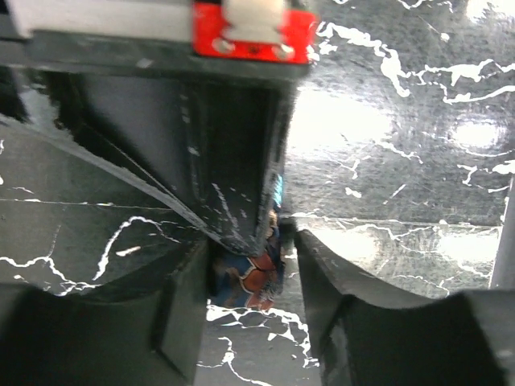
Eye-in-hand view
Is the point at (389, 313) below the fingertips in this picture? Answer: Yes.
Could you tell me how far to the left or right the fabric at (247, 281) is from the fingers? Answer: Something like 0.3 cm left.
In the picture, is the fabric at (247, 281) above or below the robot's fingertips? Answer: The fabric at (247, 281) appears below the robot's fingertips in the picture.
